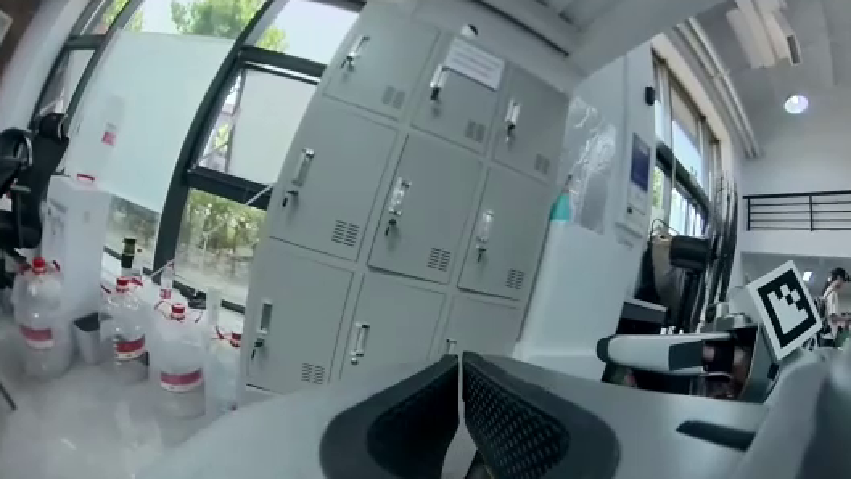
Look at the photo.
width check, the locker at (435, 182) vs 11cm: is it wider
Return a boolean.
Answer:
true
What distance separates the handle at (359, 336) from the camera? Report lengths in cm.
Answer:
67.6cm
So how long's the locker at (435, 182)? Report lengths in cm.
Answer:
42.8cm
